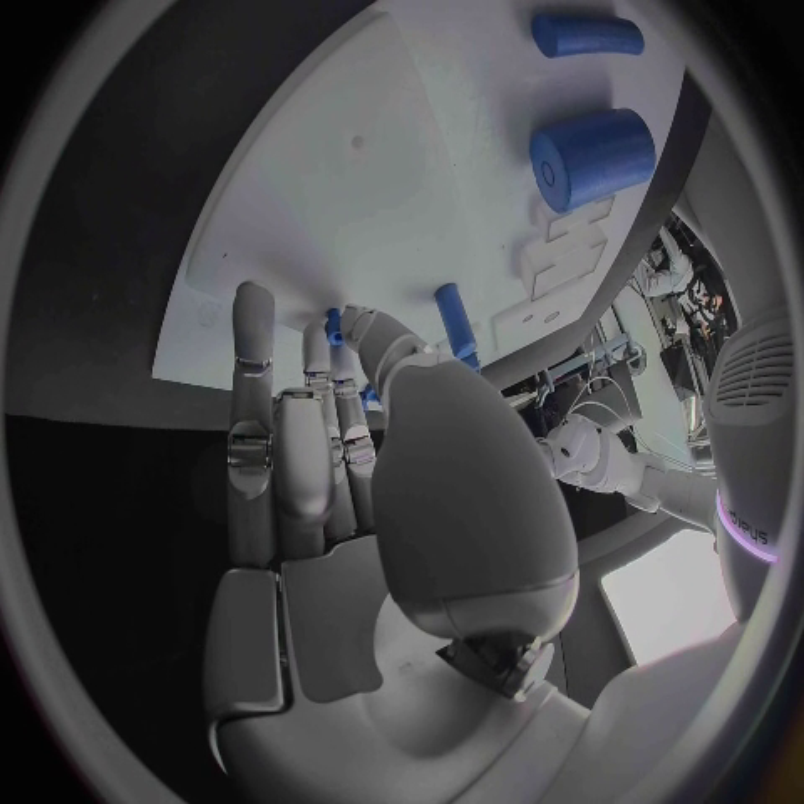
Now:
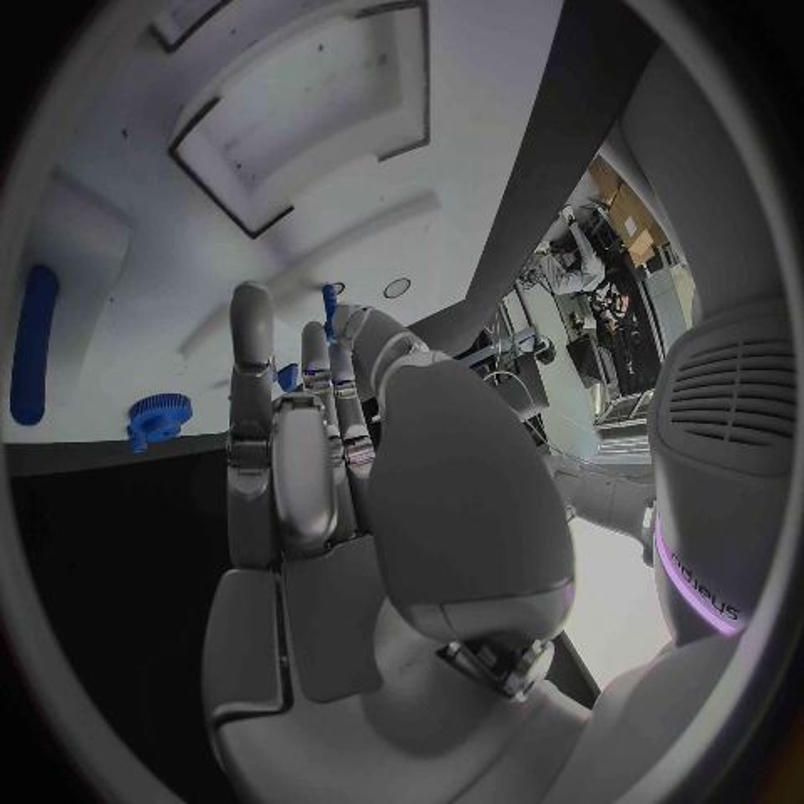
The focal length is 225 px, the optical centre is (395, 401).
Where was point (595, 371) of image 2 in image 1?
[689, 381]
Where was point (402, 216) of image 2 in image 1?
[567, 284]
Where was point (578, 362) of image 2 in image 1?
[672, 372]
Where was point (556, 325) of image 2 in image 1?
[649, 331]
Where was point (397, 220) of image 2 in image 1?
[565, 285]
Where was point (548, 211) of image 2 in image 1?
[634, 261]
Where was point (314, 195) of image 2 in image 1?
[553, 285]
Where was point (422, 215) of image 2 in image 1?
[576, 283]
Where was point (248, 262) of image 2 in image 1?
[502, 301]
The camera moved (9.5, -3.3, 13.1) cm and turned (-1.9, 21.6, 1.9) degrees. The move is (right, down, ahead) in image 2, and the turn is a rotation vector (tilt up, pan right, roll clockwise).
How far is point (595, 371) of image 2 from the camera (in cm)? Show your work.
Match in image 1: (689, 381)
Lens distortion: too large to triangulate
Depth by eye ~ 213.5 cm
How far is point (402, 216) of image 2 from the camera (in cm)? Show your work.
Match in image 1: (567, 284)
Lens distortion: too large to triangulate
Depth by eye ~ 10.5 cm
